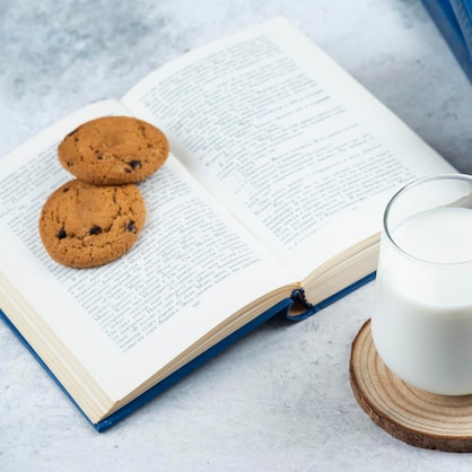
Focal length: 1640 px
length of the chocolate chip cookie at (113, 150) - 2.6 inches
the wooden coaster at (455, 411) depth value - 33.9 inches
